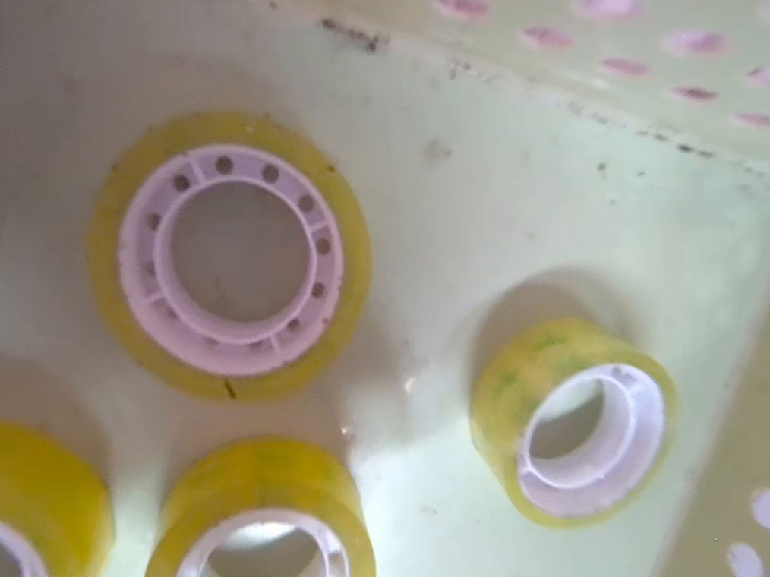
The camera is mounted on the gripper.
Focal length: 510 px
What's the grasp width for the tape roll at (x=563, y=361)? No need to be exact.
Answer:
5 cm
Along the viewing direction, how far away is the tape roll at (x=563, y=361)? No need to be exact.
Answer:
11 cm
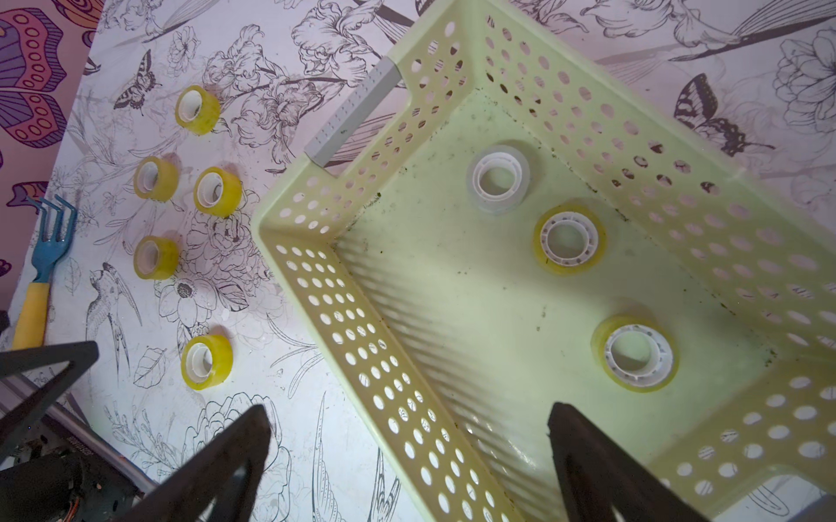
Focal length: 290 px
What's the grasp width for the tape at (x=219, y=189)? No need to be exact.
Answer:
5 cm
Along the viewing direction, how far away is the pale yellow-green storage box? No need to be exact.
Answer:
24 cm
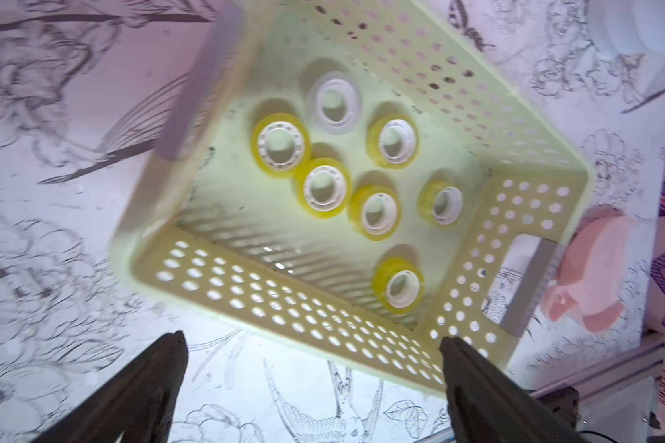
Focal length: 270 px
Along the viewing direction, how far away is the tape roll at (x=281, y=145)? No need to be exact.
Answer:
23 cm
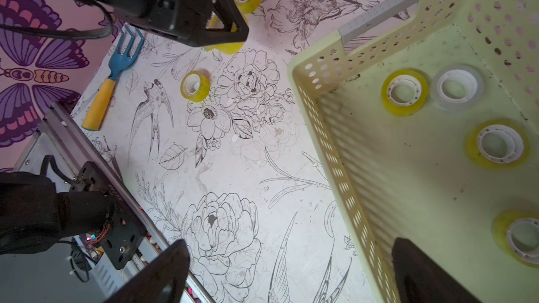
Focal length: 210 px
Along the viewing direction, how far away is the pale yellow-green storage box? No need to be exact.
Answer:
24 cm
